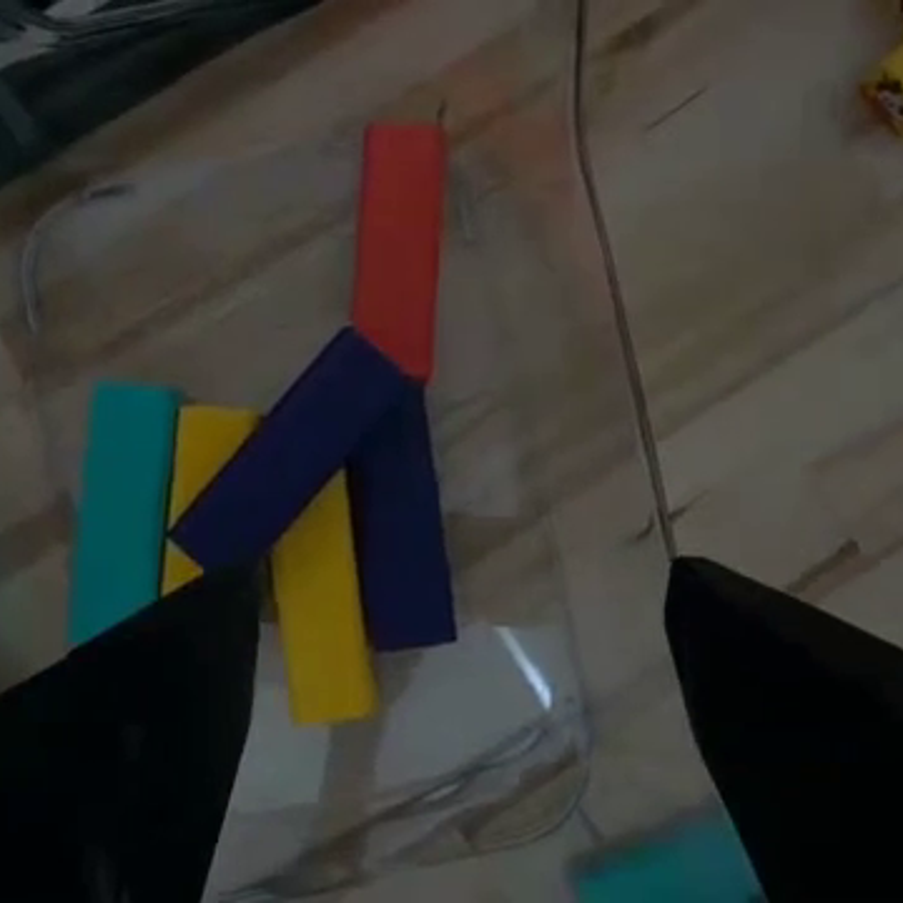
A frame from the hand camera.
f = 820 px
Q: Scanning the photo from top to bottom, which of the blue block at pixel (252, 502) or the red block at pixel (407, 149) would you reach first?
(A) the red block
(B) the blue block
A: (A)
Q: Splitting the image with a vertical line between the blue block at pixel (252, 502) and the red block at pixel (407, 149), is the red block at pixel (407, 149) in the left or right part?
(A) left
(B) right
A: (B)
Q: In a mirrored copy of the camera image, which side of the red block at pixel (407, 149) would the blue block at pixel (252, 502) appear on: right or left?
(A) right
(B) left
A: (A)
